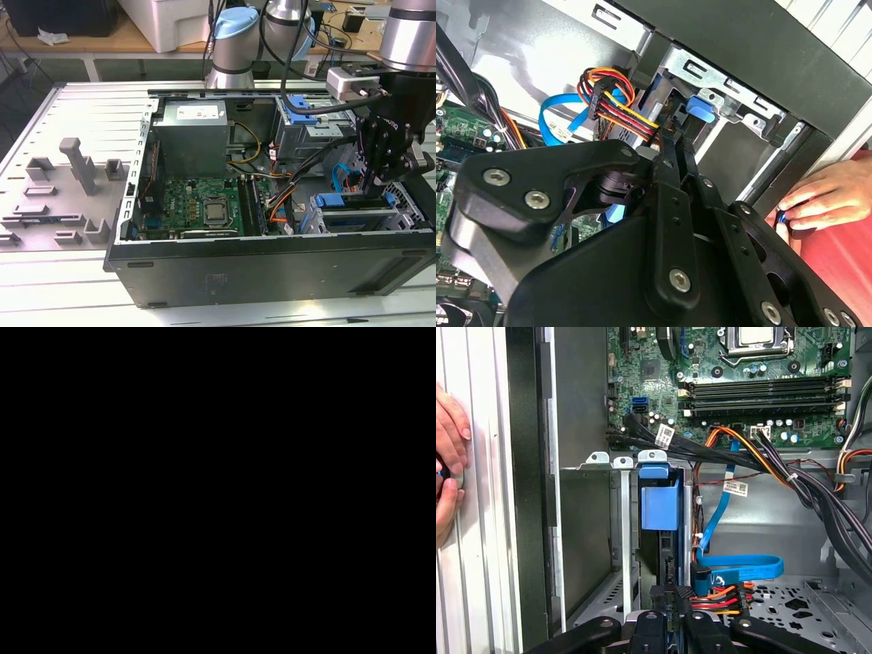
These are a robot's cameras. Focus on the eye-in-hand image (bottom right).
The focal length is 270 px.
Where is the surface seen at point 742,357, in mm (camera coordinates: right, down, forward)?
(92, -142, 276)

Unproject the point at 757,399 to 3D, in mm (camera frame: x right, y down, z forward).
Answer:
(106, -96, 272)

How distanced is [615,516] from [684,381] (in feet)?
0.562

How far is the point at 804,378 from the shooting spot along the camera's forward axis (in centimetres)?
26.3

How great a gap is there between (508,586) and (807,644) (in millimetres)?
391

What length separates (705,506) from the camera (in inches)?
12.41

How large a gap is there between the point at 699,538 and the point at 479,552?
321 mm

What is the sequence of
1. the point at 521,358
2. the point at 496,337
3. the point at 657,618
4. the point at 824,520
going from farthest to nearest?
the point at 496,337, the point at 824,520, the point at 521,358, the point at 657,618

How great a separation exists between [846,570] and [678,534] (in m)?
0.206

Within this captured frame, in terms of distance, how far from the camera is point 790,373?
270 millimetres

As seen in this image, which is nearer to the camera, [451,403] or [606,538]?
[606,538]

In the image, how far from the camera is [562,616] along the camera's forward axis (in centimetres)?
17.1

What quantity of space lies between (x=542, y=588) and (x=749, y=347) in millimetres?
285

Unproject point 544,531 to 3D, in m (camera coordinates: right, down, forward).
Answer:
(-0.066, 0.022, 0.162)

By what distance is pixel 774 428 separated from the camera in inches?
10.73

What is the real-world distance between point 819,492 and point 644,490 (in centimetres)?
14.9

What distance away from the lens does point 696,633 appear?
0.097m

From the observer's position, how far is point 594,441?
265 mm

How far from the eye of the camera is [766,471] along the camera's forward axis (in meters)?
0.236

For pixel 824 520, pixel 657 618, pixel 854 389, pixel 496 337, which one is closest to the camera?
pixel 657 618

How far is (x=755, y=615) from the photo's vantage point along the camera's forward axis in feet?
0.785

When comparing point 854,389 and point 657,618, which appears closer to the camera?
point 657,618
